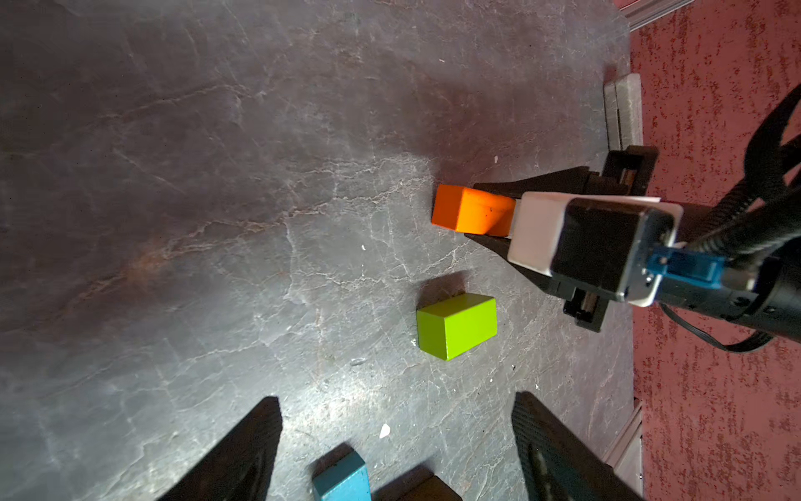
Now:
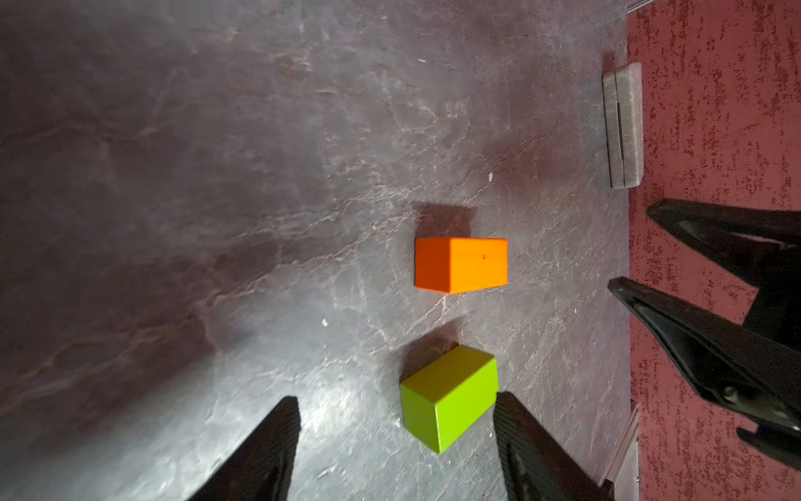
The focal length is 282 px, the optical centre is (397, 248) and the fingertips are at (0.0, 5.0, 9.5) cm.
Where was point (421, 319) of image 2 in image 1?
[435, 263]
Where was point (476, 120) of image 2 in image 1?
[484, 111]
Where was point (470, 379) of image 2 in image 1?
[474, 308]
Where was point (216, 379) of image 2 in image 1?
[291, 268]
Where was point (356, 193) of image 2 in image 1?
[389, 155]
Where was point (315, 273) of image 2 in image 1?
[358, 209]
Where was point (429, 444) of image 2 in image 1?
[438, 355]
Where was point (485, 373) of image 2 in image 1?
[486, 306]
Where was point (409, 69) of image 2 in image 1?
[432, 66]
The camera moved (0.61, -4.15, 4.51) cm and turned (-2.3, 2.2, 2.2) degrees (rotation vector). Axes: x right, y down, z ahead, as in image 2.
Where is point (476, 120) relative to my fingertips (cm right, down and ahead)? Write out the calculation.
Match in image 1: (484, 111)
Lens distortion: small, but non-square pixels can throw off triangulation
Estimated depth ≈ 21.7 cm
Right of the camera ≈ 6.1 cm
Down from the camera ≈ -9.3 cm
From the fingertips = (right, down, depth) − fingertips = (6.1, -9.3, 21.7) − (0.0, 5.0, 9.5) = (6.1, -14.3, 12.2) cm
Between the fingers? no
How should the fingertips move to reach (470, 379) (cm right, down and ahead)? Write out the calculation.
Match in image 1: (474, 308)
Lens distortion: small
Without the rotation = (474, 308) rotated by (2.3, -2.2, -2.2) degrees = (464, 293)
Shift in y = 293 − 379 = -86 px
Pixels from centre = 293 − 248 = 45 px
Depth = (focal length × move down − pixels from centre × move ahead) ÷ shift = (282 × (-4.15) − 45 × 4.51) ÷ (-86) = (-1170.3 − 202.95) ÷ (-86) = -1373.25 ÷ (-86) = 16.0 cm
Right of the camera ≈ 4.1 cm
Down from the camera ≈ 6.9 cm
From the fingertips = (right, down, depth) − fingertips = (4.1, 6.9, 16.0) − (0.0, 5.0, 9.5) = (4.1, 1.9, 6.5) cm
Between the fingers? no
